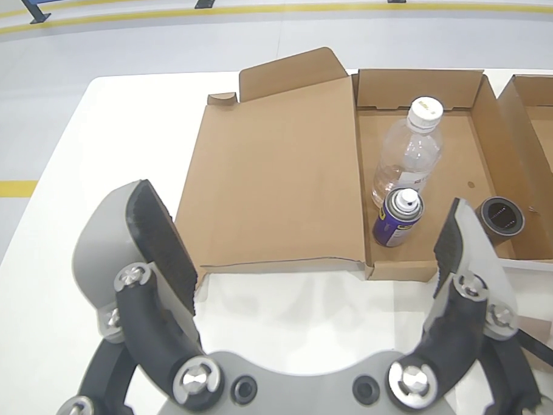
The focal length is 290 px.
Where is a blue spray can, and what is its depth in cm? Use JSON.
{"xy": [399, 217], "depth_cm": 31.6}
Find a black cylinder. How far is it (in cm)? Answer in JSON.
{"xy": [503, 215], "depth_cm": 34.9}
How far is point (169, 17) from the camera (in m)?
2.17
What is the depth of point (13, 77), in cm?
190.8
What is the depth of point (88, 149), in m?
0.51
